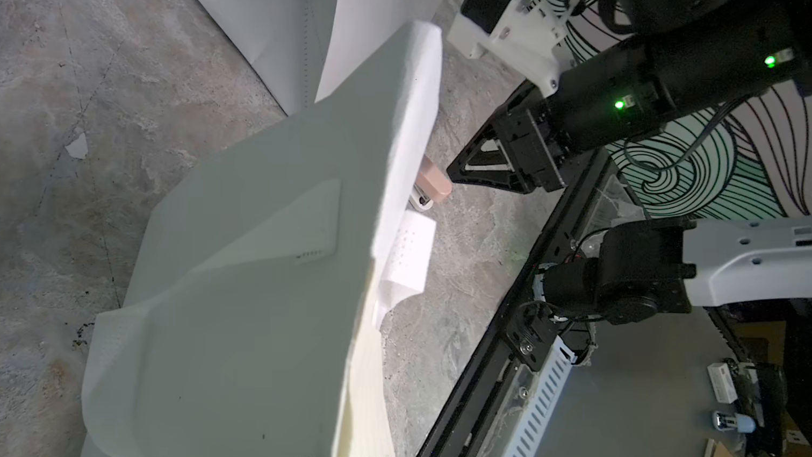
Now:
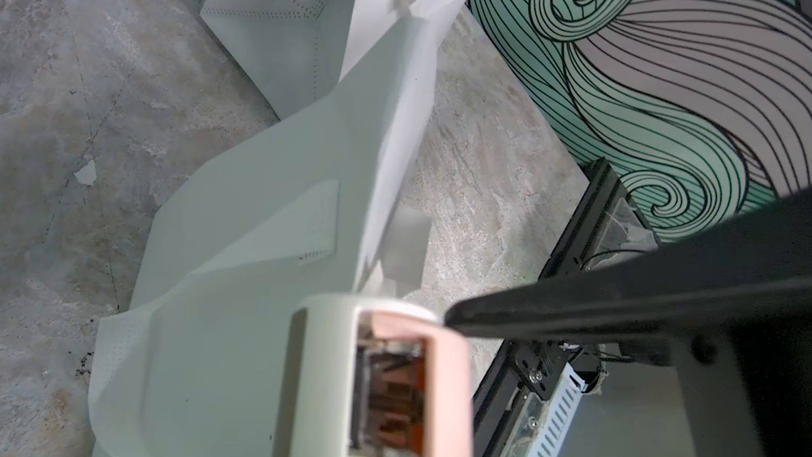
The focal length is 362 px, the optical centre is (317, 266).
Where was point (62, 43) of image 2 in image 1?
[49, 15]
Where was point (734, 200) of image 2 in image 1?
[722, 177]
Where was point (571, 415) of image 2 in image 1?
[561, 386]
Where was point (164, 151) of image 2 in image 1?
[155, 125]
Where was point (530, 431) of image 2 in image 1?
[521, 400]
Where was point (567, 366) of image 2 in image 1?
[557, 339]
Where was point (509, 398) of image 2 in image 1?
[500, 369]
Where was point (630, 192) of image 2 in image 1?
[621, 169]
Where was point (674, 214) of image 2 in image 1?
[663, 190]
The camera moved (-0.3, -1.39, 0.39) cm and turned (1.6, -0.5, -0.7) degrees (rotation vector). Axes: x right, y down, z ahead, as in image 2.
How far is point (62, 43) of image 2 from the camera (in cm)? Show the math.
Same point in image 1: (49, 15)
Lens distortion: small, but non-square pixels can throw off triangulation
Depth ≈ 29.7 cm
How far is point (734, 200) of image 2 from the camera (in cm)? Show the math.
Same point in image 1: (722, 177)
Lens distortion: small
Corrected for the turn = (722, 177) rotated by (-1.6, 0.5, 0.7) degrees = (728, 192)
Shift in y = 192 - 200 = -8 px, too small to triangulate
Depth ≈ 53.8 cm
